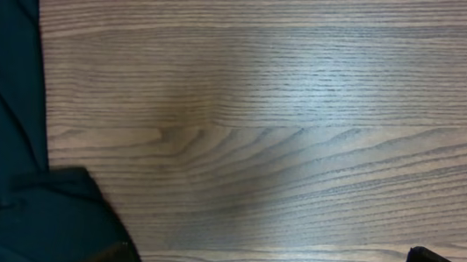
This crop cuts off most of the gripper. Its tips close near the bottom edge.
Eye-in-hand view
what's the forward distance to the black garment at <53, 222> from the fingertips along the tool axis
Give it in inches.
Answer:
5.5
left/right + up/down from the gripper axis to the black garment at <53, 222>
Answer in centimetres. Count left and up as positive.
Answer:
[20.2, -9.8]
